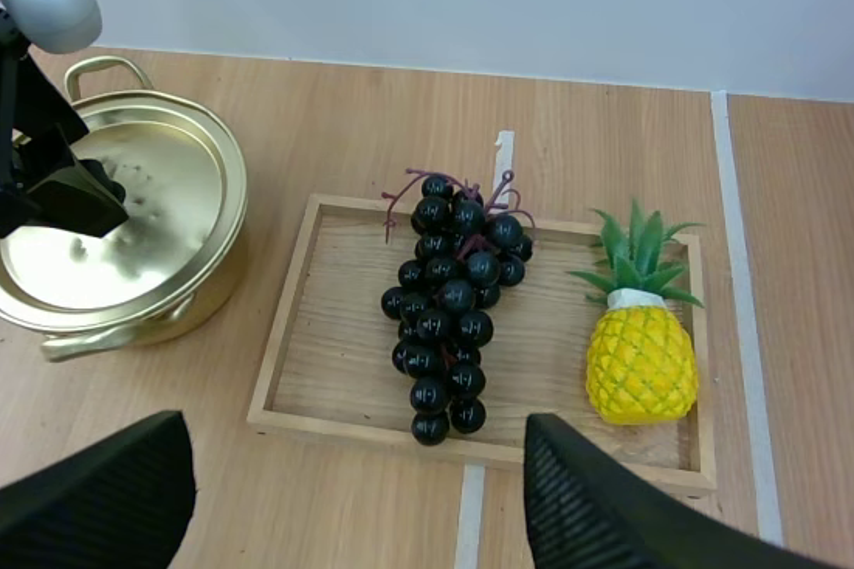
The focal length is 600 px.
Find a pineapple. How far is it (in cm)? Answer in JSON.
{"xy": [640, 355], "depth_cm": 30.9}
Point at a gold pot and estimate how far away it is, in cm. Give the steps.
Location: (137, 286)
Opposite edges: (43, 333), (201, 107)
Apparent span = sqrt((201 - 43)^2 + (333 - 107)^2) = 276 px
Actual span: about 16.6 cm
Depth = focal length * actual span / apparent span = 600 * 16.6 / 276 = 36.1 cm
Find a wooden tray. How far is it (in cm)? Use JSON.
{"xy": [330, 383], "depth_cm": 36.7}
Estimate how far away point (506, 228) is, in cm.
36.1
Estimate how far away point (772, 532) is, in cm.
32.8
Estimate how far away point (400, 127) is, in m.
0.47
